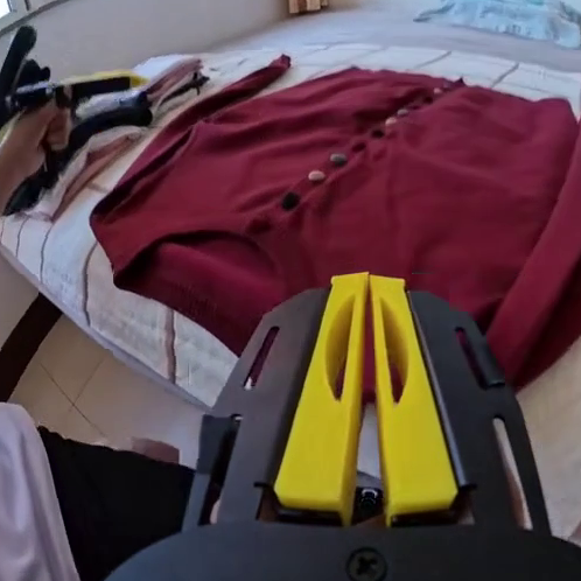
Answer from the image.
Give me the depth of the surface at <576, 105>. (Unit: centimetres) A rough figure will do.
46 cm

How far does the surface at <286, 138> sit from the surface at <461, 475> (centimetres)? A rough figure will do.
48 cm

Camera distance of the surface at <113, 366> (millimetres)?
1213 mm

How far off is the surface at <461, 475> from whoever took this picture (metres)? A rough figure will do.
0.05 m

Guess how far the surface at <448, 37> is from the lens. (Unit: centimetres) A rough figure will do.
99 cm

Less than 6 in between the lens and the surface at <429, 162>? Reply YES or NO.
NO

